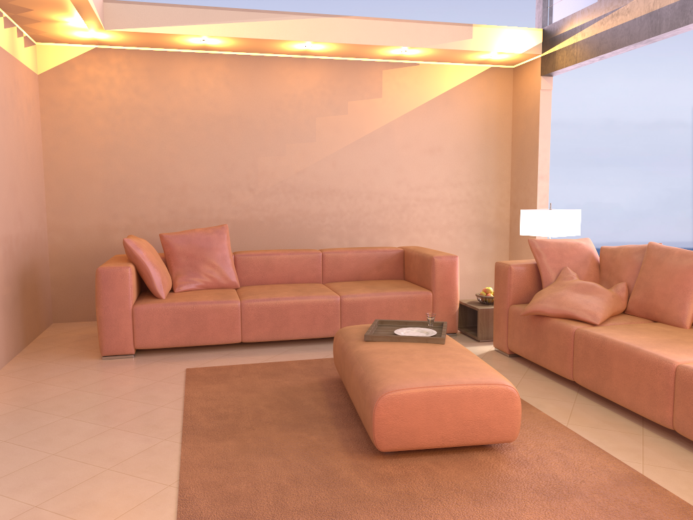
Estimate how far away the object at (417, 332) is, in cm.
339.5
